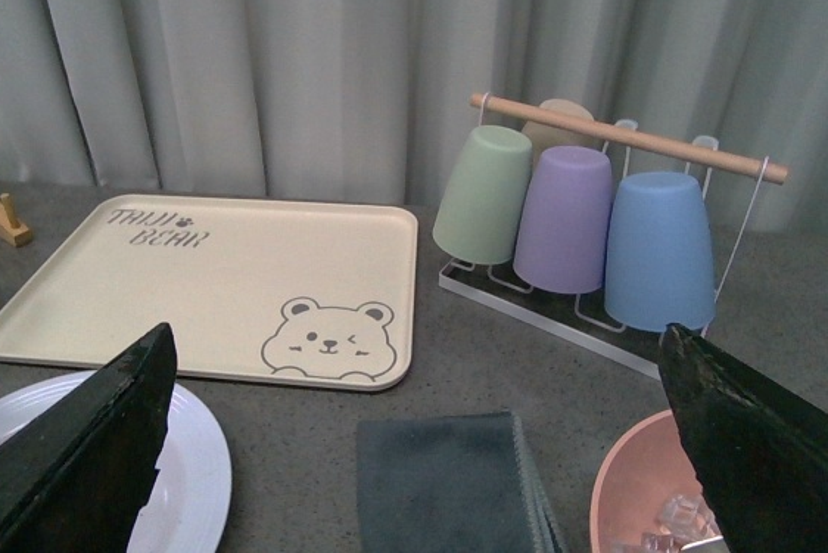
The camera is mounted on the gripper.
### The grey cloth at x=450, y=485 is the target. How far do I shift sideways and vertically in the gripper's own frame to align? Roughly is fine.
Right by 5 cm / down by 28 cm

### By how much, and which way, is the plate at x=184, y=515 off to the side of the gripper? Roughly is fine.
Left by 11 cm

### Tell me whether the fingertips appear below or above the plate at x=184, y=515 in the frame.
Above

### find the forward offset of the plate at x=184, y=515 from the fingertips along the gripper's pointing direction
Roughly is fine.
14 cm

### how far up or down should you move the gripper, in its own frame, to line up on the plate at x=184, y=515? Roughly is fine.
Down by 27 cm

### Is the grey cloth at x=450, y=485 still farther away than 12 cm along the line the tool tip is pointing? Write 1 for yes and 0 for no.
1

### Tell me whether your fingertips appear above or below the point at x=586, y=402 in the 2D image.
Above

